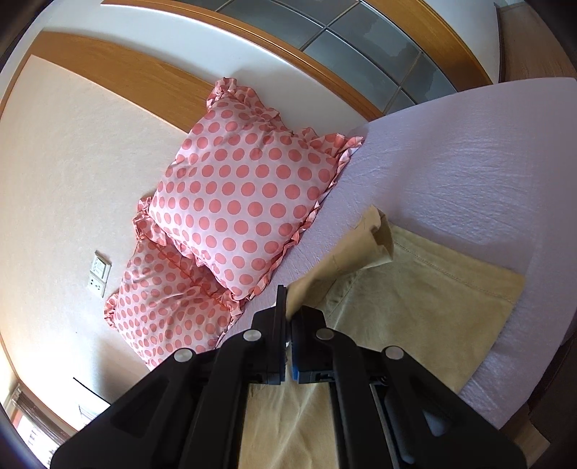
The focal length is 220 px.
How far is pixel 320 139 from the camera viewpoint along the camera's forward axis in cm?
47.0

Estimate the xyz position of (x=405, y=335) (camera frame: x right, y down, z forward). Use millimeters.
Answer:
(81, 70, 127)

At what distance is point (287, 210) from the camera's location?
40.8cm

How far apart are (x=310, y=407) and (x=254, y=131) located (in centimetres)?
46.8

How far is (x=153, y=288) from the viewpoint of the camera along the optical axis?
0.53 m

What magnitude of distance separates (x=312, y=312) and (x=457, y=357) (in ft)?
0.30

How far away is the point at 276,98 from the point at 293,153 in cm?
26.8

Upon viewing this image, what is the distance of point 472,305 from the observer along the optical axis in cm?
9.4

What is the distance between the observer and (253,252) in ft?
1.39

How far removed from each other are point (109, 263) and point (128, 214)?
0.20 m

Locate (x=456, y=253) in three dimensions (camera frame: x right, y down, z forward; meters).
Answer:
(0.119, 0.013, 0.124)

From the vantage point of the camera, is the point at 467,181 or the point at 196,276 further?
the point at 196,276

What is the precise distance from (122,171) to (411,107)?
0.76 meters

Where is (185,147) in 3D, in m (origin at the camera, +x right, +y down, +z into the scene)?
(-0.235, -0.201, 0.443)

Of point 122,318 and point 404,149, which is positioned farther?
point 122,318

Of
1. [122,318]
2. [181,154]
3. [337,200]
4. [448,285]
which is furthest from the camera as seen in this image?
[122,318]

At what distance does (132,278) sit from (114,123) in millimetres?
489

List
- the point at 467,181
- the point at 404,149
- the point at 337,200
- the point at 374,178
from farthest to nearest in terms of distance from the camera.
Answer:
the point at 337,200, the point at 374,178, the point at 404,149, the point at 467,181

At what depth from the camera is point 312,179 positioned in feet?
1.34

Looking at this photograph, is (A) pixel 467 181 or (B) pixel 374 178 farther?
(B) pixel 374 178

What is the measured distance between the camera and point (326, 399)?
14.3cm

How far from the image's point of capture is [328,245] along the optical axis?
0.31m

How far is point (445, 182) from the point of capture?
0.17 m
